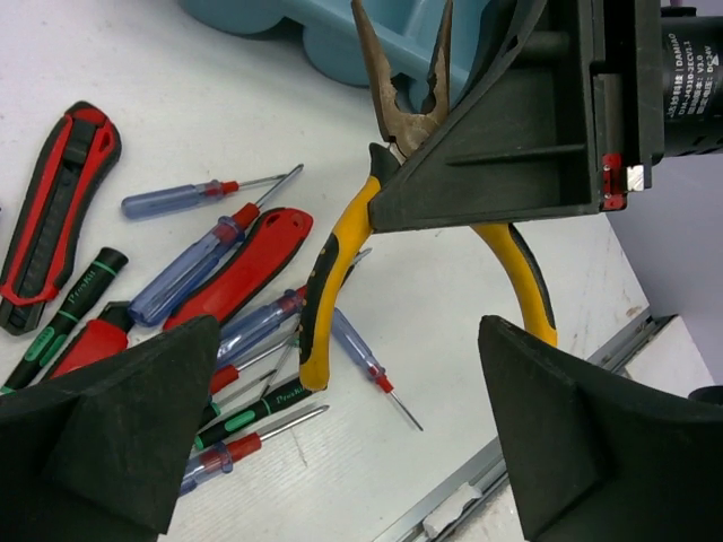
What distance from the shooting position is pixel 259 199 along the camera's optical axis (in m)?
0.363

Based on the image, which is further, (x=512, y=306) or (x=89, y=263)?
(x=512, y=306)

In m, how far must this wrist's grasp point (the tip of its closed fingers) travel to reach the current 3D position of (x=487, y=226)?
0.076

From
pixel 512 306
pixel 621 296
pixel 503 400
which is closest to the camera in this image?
pixel 503 400

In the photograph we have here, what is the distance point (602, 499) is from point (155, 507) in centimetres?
9.9

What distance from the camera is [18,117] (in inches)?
11.25

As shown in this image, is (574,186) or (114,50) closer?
(574,186)

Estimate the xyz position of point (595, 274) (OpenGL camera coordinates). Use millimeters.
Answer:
(318, 3, -603)

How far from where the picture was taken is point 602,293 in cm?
59.7

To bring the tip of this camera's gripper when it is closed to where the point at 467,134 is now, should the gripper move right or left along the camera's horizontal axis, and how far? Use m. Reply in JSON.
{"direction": "right", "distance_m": 0.044}

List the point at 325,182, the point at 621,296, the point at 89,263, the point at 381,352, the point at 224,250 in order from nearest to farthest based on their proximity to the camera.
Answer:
the point at 89,263 < the point at 224,250 < the point at 381,352 < the point at 325,182 < the point at 621,296

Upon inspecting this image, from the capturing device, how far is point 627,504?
69 mm

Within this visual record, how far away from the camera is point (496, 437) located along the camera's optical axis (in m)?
0.418

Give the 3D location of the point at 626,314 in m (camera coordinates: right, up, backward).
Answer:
(0.367, -0.053, -0.613)

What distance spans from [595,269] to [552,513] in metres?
0.589

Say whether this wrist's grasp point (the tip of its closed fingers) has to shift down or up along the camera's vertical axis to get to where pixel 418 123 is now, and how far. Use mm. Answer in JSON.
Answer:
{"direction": "up", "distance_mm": 77}

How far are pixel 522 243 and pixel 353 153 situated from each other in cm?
28.5

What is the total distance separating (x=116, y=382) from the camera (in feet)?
0.296

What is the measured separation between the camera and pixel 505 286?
0.494 meters

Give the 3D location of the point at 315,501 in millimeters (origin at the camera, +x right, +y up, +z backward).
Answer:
(-34, -159, -310)

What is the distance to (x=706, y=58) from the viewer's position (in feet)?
0.538

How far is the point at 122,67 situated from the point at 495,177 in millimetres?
315

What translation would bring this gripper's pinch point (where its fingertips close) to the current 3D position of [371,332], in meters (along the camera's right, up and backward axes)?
(0.012, -0.031, -0.230)

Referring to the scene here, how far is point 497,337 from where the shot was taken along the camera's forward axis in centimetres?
13.1

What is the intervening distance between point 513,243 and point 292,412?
0.212 meters

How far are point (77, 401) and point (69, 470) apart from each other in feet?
0.038
